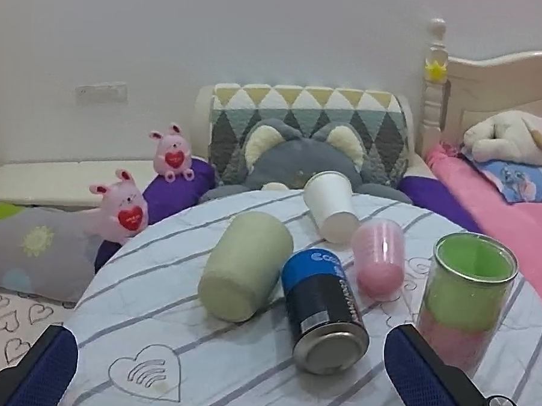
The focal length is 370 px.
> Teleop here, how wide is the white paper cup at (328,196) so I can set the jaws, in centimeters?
5.7
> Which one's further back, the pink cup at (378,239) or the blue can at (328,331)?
pink cup
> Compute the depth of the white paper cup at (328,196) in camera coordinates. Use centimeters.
48.2
